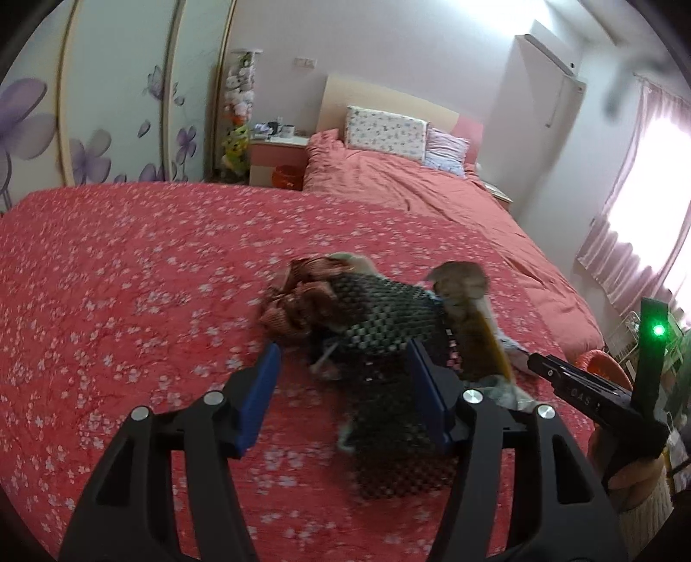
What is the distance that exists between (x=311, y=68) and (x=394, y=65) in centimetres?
66.5

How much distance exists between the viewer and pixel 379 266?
0.33 meters

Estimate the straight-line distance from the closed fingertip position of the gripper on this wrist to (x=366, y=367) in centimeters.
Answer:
6.0

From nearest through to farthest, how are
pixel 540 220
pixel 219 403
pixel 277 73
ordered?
pixel 219 403, pixel 277 73, pixel 540 220

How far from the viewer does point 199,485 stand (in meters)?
0.04

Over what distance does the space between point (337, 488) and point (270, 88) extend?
232.6 cm

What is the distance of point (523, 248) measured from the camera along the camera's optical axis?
122.3 centimetres

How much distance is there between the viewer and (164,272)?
0.24 metres

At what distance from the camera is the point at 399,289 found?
0.661 ft

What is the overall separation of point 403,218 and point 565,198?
2896mm

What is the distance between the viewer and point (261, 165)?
176.6cm

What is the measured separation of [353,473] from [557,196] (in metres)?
3.27

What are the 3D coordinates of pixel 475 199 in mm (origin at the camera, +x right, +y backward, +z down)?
(904, -1618, -580)

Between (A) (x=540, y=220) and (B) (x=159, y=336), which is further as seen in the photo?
(A) (x=540, y=220)

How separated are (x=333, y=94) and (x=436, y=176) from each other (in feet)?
3.33

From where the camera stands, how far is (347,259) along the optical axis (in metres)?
0.23

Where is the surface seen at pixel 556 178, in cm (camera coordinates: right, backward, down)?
(239.6, -212.4, -118.1)

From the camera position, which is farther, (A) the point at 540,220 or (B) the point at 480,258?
(A) the point at 540,220

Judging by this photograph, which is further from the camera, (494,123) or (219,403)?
(494,123)

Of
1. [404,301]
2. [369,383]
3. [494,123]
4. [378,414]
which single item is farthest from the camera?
[494,123]

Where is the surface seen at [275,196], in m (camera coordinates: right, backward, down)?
(-0.114, -0.411, -0.143)

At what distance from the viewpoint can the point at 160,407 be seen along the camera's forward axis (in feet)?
0.47

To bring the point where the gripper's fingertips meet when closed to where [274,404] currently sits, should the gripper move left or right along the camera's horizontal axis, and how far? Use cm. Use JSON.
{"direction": "left", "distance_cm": 5.0}

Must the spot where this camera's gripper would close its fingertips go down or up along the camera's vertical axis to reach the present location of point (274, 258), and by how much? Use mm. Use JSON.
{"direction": "up", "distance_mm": 62}

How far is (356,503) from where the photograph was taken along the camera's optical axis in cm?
13.1

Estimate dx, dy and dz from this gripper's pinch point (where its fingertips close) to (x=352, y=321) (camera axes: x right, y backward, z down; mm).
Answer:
(6, -58, -8)

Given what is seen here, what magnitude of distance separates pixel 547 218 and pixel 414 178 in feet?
6.51
